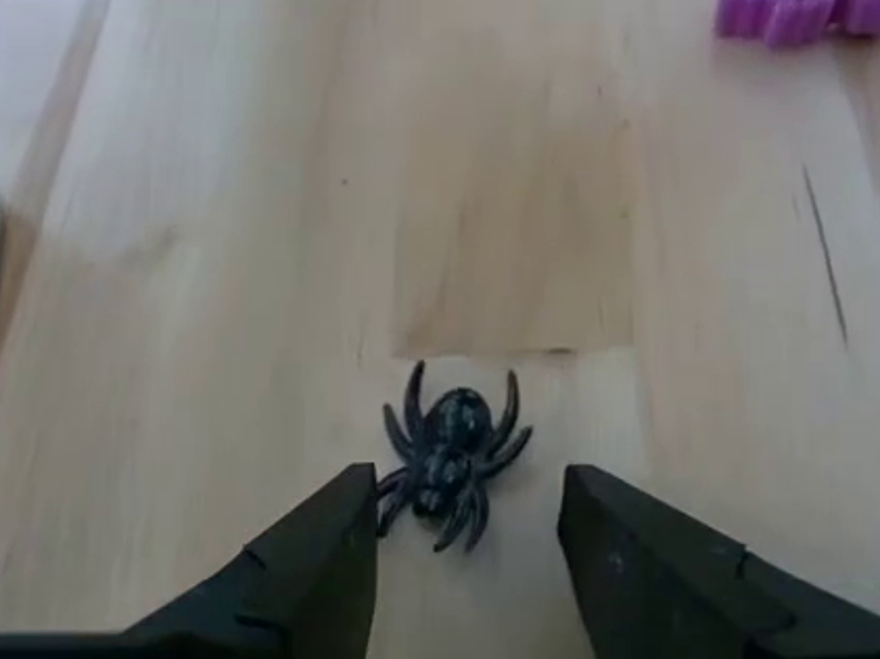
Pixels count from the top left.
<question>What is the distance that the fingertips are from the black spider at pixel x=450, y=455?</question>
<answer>The gap is 8 mm.</answer>
